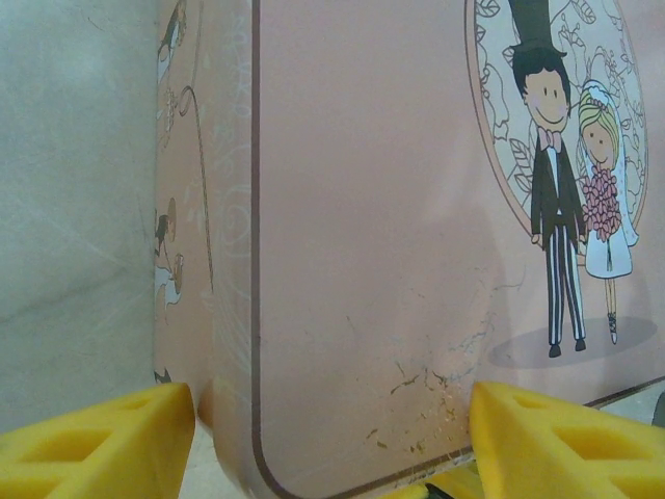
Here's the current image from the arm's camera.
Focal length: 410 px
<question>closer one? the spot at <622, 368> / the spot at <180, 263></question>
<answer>The spot at <180, 263>, it seems.</answer>
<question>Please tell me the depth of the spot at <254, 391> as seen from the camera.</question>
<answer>I'd say 0.074 m.</answer>
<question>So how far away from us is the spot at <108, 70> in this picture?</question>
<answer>0.137 m, roughly.</answer>
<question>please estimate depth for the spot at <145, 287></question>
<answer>0.138 m.</answer>
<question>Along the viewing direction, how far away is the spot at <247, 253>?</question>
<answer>0.076 m or so.</answer>
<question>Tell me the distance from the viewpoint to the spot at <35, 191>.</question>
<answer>I'd say 0.123 m.</answer>
